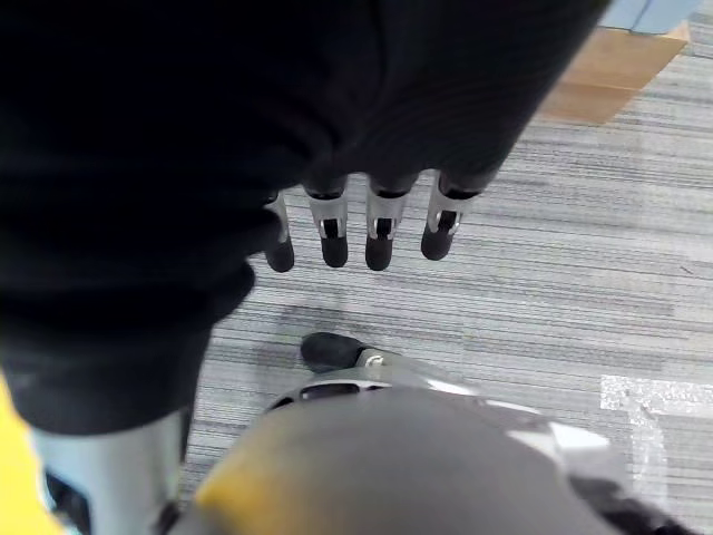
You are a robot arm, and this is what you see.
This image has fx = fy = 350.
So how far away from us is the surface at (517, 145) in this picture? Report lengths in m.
I'd say 0.672 meters.
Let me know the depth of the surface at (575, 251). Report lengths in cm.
Somewhere near 62.5 centimeters.
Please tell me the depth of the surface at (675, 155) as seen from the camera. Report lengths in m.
That's 0.668 meters.
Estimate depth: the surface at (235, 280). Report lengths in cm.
The depth is 7.5 centimeters.
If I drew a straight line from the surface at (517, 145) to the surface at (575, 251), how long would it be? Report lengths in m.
0.225 meters
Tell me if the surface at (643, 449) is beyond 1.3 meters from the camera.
no
